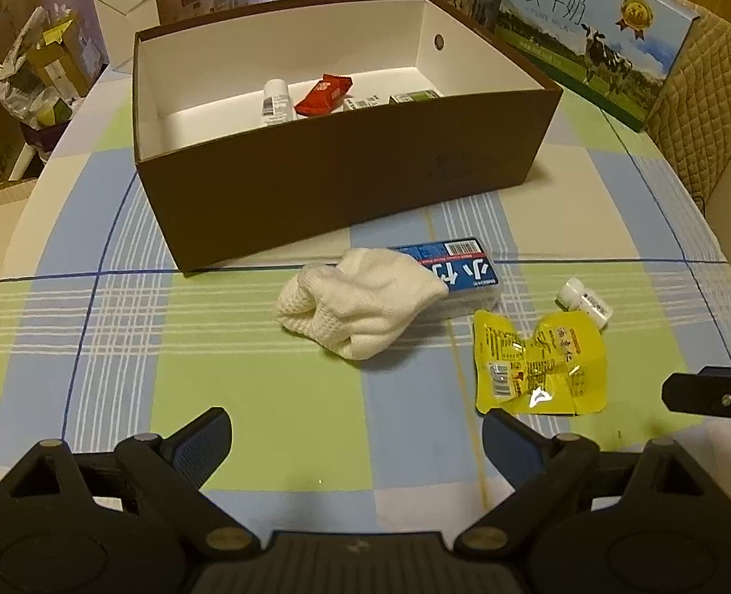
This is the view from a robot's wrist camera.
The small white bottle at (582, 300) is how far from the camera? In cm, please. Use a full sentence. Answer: From the lens, the small white bottle at (582, 300) is about 31.7 centimetres away.
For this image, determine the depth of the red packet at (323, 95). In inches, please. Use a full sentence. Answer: Looking through the camera, the red packet at (323, 95) is about 17.2 inches away.
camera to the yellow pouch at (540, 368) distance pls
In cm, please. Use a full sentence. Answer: The z-distance from the camera to the yellow pouch at (540, 368) is 29.0 centimetres.
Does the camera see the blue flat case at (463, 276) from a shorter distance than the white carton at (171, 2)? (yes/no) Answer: Yes
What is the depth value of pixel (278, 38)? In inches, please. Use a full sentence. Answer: Pixel (278, 38) lies at roughly 16.5 inches from the camera.
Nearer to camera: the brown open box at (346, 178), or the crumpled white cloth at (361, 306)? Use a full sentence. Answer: Weighing the brown open box at (346, 178) against the crumpled white cloth at (361, 306) for camera distance, the nearer is the crumpled white cloth.
